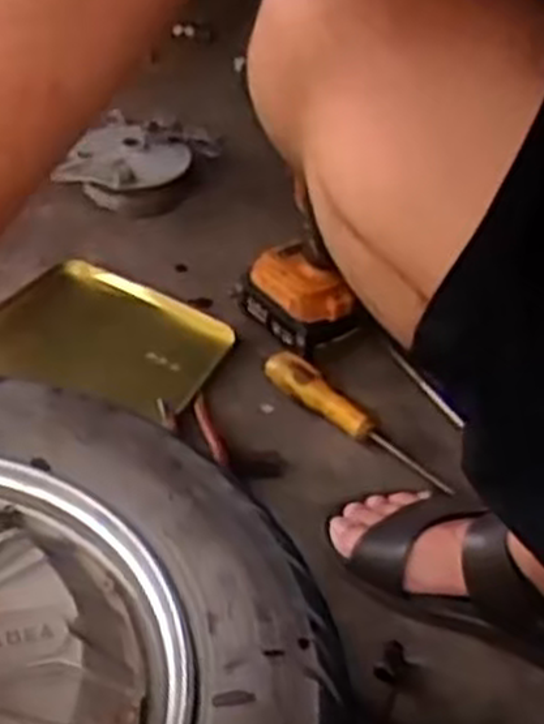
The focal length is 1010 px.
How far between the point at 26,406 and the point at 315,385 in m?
0.384

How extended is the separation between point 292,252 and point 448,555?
35.6 centimetres

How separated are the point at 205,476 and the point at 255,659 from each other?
10.9 centimetres

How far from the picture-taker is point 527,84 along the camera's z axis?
45.5 cm

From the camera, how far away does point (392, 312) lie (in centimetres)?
51.7

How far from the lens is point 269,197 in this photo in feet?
3.773

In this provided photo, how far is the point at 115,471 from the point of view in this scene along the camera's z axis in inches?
19.38

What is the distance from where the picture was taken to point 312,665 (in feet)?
1.358

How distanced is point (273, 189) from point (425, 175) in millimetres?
722

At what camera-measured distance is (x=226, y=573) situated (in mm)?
442

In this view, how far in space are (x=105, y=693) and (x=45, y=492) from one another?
12.6 cm

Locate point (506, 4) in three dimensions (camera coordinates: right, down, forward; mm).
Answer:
(103, -155, 462)

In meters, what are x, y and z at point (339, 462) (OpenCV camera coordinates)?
(0.056, 0.084, 0.837)

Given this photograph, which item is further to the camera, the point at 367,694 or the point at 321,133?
the point at 367,694

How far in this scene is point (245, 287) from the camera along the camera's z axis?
37.75 inches

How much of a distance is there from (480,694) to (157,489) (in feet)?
1.053

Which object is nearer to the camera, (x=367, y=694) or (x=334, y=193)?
(x=334, y=193)

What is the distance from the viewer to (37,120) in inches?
10.46

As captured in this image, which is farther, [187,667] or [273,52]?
[273,52]

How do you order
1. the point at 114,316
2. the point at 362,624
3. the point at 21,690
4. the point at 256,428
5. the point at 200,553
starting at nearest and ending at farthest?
the point at 21,690
the point at 200,553
the point at 362,624
the point at 256,428
the point at 114,316

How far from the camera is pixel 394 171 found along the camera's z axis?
1.496ft

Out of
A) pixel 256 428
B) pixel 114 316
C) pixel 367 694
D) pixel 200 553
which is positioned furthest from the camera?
pixel 114 316

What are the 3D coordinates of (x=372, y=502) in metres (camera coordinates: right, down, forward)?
(0.077, 0.108, 0.771)
